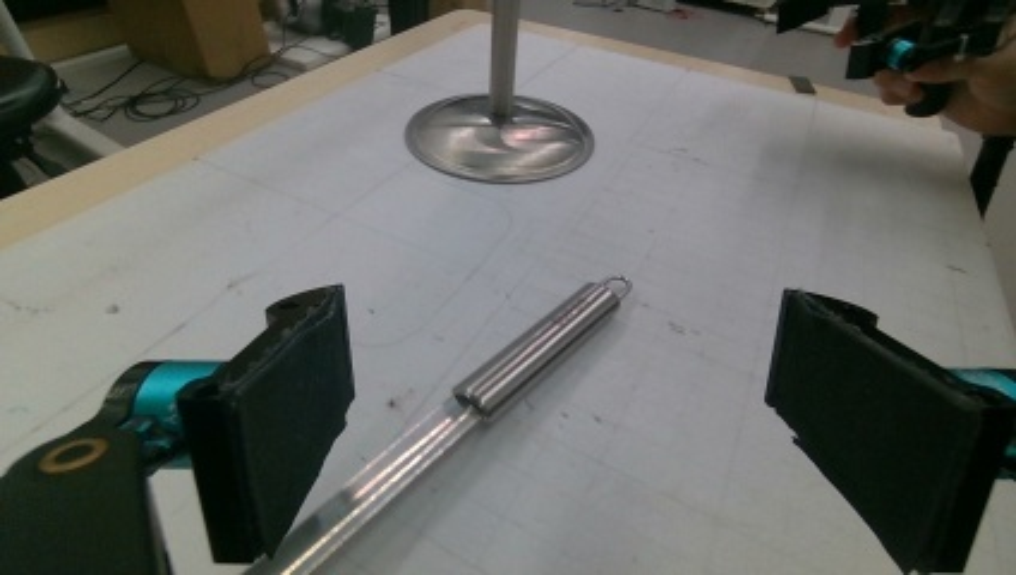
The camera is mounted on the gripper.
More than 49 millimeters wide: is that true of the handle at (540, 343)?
No.
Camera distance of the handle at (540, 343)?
0.24 meters or so.
